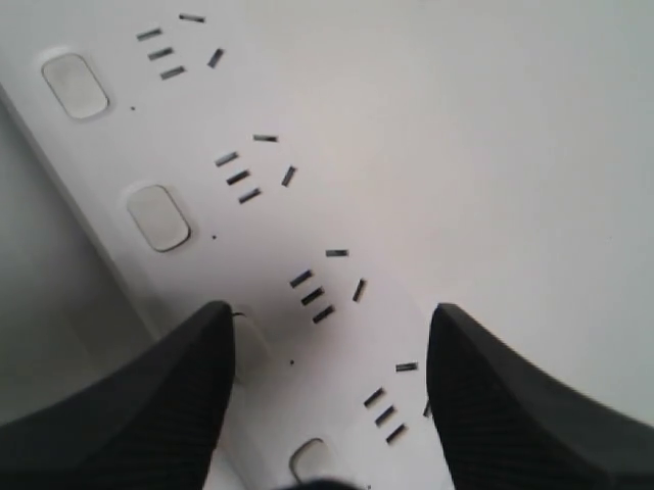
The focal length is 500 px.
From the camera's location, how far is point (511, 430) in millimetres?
73

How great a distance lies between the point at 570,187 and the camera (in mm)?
243

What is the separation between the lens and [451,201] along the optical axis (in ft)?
0.702

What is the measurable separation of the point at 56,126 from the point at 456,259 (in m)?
0.152

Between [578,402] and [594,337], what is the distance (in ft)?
0.588

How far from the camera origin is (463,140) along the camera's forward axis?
0.222 m

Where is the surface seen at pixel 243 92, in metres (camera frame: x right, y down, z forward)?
(-0.026, -0.040, 0.157)

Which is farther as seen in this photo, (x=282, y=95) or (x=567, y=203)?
(x=567, y=203)

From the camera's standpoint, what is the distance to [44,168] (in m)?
0.156

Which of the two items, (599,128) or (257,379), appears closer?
(257,379)

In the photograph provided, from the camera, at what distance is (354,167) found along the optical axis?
0.199 m

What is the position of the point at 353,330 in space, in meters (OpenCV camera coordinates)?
(0.008, 0.033, 0.155)

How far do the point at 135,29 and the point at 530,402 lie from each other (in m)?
0.139

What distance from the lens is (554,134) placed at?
0.803 ft

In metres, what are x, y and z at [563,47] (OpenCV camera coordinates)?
(0.120, -0.089, 0.258)

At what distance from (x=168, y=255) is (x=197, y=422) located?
2.25 inches

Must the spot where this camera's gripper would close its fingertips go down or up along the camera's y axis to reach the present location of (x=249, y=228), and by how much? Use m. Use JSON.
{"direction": "up", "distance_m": 0.032}

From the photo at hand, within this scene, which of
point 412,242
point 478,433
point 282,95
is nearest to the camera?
point 478,433

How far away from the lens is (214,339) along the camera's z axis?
3.95 inches

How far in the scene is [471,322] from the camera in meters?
0.107

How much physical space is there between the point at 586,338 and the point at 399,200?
0.110 meters

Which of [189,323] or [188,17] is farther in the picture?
[188,17]

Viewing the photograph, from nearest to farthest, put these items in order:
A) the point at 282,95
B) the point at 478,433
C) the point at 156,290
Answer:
the point at 478,433 < the point at 156,290 < the point at 282,95

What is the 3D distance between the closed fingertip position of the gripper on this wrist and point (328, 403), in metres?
0.033

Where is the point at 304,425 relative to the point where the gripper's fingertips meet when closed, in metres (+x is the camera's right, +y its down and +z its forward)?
(-0.008, 0.024, 0.023)

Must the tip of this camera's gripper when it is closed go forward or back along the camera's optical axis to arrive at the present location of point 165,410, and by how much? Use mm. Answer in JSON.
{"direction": "back", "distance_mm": 46}

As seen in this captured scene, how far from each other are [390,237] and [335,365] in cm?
6.6
